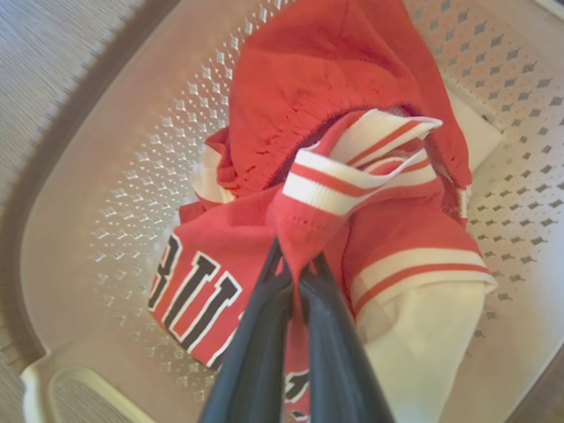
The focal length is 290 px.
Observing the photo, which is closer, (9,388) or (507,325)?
(507,325)

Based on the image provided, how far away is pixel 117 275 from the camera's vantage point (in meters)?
0.16

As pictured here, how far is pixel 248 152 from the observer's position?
0.15 metres

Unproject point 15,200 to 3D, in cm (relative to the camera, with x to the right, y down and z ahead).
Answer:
(-10.9, -0.4, 12.1)

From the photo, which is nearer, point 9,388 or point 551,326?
point 551,326

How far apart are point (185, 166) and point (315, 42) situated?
10.7cm

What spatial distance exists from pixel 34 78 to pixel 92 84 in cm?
24.6

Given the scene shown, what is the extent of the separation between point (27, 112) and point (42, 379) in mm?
287

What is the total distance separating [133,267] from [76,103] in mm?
89

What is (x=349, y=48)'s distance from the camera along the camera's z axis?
0.523 feet

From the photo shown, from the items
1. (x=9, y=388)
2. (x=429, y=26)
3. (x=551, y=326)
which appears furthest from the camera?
(x=9, y=388)

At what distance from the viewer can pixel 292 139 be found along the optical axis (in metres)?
0.14

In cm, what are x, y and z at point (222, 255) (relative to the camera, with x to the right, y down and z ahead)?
(-2.6, 2.0, 13.0)

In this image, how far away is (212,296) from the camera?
13.3cm

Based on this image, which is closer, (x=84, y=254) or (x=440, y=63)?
(x=84, y=254)

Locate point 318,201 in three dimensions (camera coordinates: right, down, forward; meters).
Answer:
(0.012, -0.004, 0.097)

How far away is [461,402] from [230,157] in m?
0.17

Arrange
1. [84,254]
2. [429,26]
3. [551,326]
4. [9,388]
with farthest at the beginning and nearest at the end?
[9,388] → [429,26] → [84,254] → [551,326]

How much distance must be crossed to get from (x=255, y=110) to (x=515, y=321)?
0.16 meters

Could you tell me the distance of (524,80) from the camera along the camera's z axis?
0.499ft

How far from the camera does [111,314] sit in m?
0.15

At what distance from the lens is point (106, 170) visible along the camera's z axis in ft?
0.49

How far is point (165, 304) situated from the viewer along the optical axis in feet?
0.48
